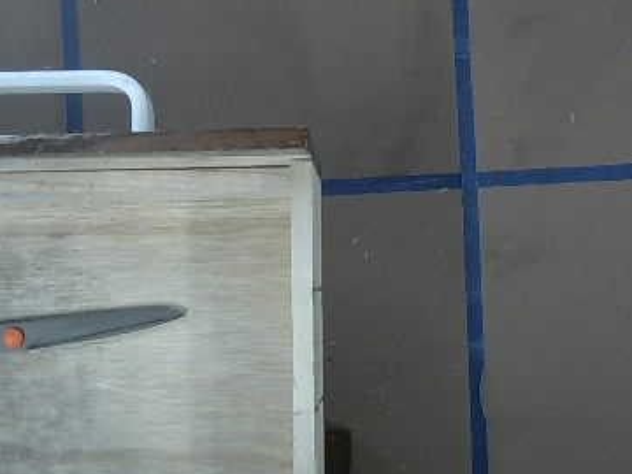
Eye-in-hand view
Operator: Work out how far the spot at pixel x=427, y=141 is from the camera's viewpoint. Answer in millimeters. Roughly is fine. Answer in JSON.
Robot: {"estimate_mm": 505}
Operator: Work out how far the spot at pixel x=220, y=387 is from the camera's viewpoint. Answer in millimeters. Roughly is fine. Answer in JSON.
Robot: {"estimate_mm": 394}
Operator: Work out how far the spot at pixel x=581, y=195 is from the camera's viewpoint. Answer in millimeters. Roughly is fine. Answer in JSON.
Robot: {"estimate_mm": 501}
Operator: Work out how far the spot at pixel x=69, y=90 is from the camera's viewpoint. Answer in millimeters. Roughly is fine. Answer in JSON.
Robot: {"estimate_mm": 383}
Operator: Work out how far the spot at pixel x=409, y=106 is from the camera's viewpoint. Answer in millimeters. Roughly is fine. Answer in JSON.
Robot: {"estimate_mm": 505}
Operator: Work out how far the spot at pixel x=93, y=362 is from the camera's viewpoint. Answer in millimeters. Roughly is fine. Answer in JSON.
Robot: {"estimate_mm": 399}
Operator: If I'm looking through this camera, how far away is the spot at pixel x=532, y=278 in millimeters? Roughly is fine. Answer in JSON.
Robot: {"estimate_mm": 504}
Operator: Estimate how far the spot at pixel x=220, y=387 lies from the spot at pixel x=409, y=106 in the physical scene. Answer in millimeters. Roughly is fine. Answer in JSON.
Robot: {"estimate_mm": 216}
